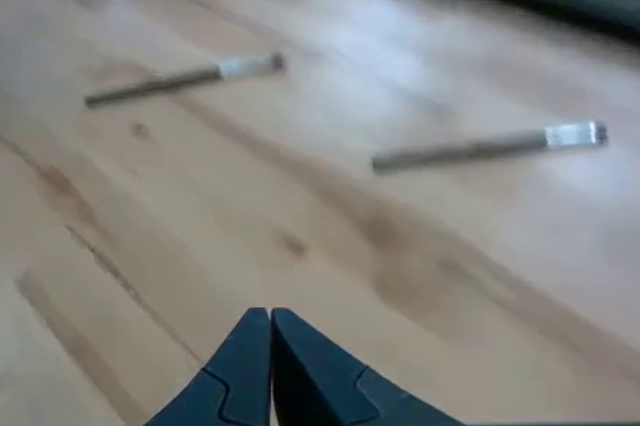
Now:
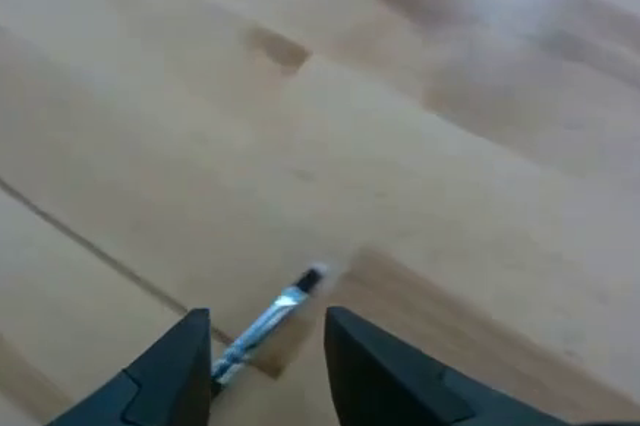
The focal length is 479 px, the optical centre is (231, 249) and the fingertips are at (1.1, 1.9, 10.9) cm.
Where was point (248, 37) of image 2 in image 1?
[278, 235]
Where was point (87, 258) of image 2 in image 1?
[167, 337]
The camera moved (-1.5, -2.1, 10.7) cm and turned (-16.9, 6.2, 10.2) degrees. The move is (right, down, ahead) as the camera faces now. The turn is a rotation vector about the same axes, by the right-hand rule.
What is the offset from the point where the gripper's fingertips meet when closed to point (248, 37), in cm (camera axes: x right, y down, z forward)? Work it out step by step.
Match in image 1: (278, 235)
Lens distortion: small
With the camera's turn undone = (278, 235) rotated by (16.9, -6.2, -10.2) degrees = (211, 85)
Shift in y = 85 − 37 = 48 px
Pixels from centre = 85 − 249 = -164 px
Depth = (focal length × move down − pixels from centre × move ahead) ÷ shift = (479 × (-2.1) − (-164) × 10.7) ÷ 48 = (-1005.9 − (-1754.8)) ÷ 48 = 748.9 ÷ 48 = 15.6 cm
Right of the camera = (x − centre x) × depth ÷ focal length = (248 − 231) × 15.6 ÷ 479 = 0.6 cm
Down from the camera = (y − centre y) × depth ÷ focal length = (37 − 249) × 15.6 ÷ 479 = -6.9 cm
Offset = (right, down, depth) − fingertips = (0.6, -6.9, 15.6) − (1.1, 1.9, 10.9) = (-0.5, -8.8, 4.7) cm
Would closing now pinch that exact spot? no
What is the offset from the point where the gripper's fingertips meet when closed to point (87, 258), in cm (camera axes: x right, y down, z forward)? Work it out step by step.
Match in image 1: (167, 337)
Lens distortion: small
With the camera's turn undone = (167, 337) rotated by (16.9, -6.2, -10.2) degrees = (119, 210)
Shift in y = 210 − 258 = -48 px
Pixels from centre = 210 − 249 = -39 px
Depth = (focal length × move down − pixels from centre × move ahead) ÷ shift = (479 × (-2.1) − (-39) × 10.7) ÷ (-48) = (-1005.9 − (-417.3)) ÷ (-48) = -588.6 ÷ (-48) = 12.3 cm
Right of the camera = (x − centre x) × depth ÷ focal length = (87 − 231) × 12.3 ÷ 479 = -3.7 cm
Down from the camera = (y − centre y) × depth ÷ focal length = (258 − 249) × 12.3 ÷ 479 = 0.2 cm
Offset = (right, down, depth) − fingertips = (-3.7, 0.2, 12.3) − (1.1, 1.9, 10.9) = (-4.8, -1.7, 1.4) cm
Would closing now pinch that exact spot? no
